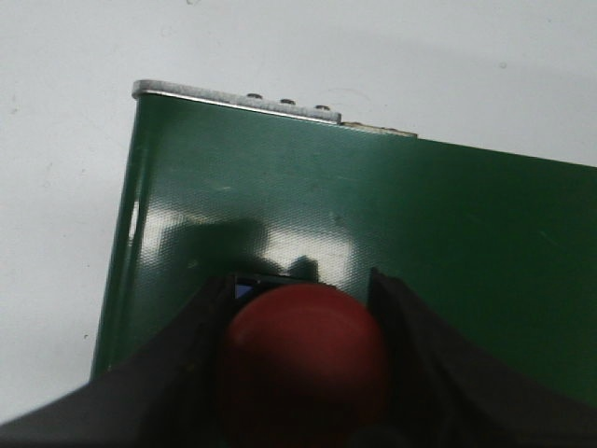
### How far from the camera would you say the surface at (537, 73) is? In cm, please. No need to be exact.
27

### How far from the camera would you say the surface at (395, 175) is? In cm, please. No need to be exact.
18

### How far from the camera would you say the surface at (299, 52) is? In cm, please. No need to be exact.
25

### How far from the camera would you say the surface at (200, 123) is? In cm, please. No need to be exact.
17

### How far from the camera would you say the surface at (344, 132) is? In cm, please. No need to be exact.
18

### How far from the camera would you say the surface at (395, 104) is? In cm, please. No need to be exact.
26

